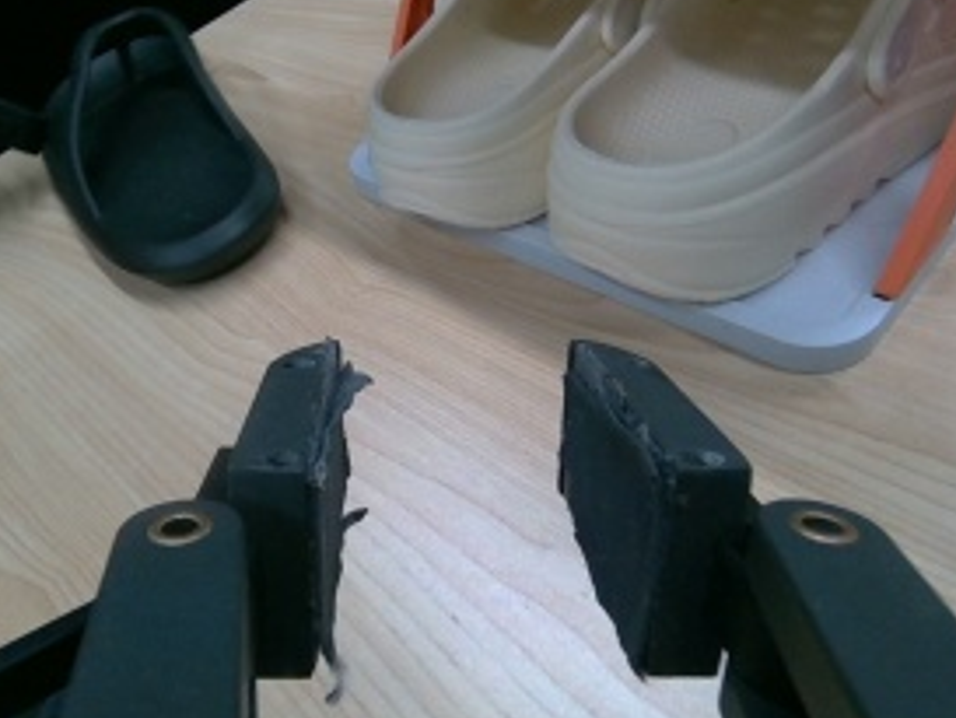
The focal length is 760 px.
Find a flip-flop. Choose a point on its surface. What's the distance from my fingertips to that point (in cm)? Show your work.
Where the fingertips would meet: pixel (454, 408), depth ~ 11.2 cm
Flip-flop: pixel (162, 169), depth ~ 39.9 cm
Forward = object depth - fingertip depth = 39.9 - 11.2 = 28.7 cm
Right of the fingertips ~ -13.0 cm
Down from the fingertips ~ -10.8 cm
Distance = sqrt(forward**2 + right**2 + down**2) = sqrt(28.7**2 + (-13.0)**2 + (-10.8)**2) = 33.3 cm
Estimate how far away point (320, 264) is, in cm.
34.2
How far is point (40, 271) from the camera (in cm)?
40.0
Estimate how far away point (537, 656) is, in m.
0.204
